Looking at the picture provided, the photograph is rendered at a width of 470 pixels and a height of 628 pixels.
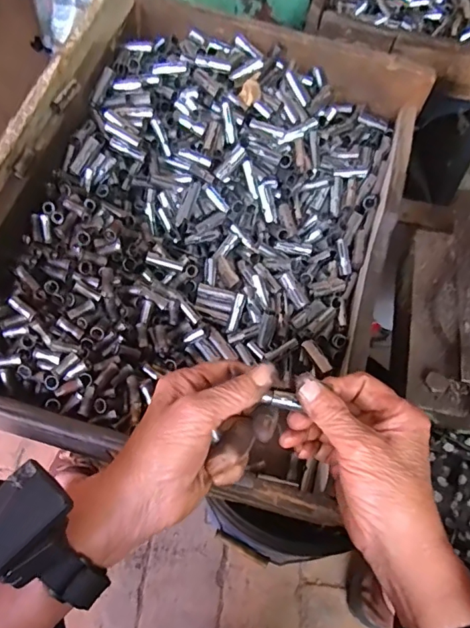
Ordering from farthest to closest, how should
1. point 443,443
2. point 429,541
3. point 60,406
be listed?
point 443,443 > point 60,406 > point 429,541

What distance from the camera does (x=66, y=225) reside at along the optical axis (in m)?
0.448

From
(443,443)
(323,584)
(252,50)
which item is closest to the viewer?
(443,443)

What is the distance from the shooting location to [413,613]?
0.276m

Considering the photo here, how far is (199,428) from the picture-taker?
11.43 inches

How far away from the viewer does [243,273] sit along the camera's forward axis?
504 millimetres

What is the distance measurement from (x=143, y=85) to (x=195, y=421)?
15.09 inches

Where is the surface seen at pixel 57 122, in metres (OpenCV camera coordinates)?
(-0.165, -0.174, 0.470)

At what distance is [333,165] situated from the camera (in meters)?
0.574

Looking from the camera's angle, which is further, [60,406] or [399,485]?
[60,406]

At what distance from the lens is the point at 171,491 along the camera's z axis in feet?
0.942

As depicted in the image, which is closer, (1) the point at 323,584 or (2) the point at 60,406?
(2) the point at 60,406

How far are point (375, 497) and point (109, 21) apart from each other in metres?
0.526

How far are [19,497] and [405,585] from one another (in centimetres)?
22.5

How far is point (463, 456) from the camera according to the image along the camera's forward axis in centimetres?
44.0

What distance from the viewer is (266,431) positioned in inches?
12.64

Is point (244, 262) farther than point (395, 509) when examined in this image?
Yes

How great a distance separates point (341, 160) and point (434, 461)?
1.086 ft

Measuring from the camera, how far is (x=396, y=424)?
318 mm

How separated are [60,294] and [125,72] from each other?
0.840 feet

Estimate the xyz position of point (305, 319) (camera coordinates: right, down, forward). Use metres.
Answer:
(0.067, 0.008, 0.484)

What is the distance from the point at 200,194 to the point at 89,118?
0.131 meters

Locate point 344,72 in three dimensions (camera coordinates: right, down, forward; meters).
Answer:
(0.117, -0.258, 0.591)
